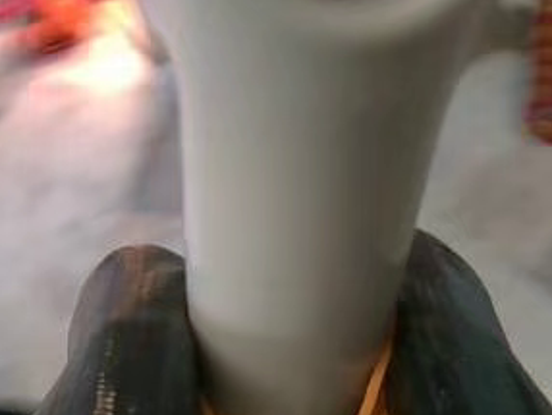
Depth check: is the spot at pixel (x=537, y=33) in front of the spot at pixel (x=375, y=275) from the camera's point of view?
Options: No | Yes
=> No
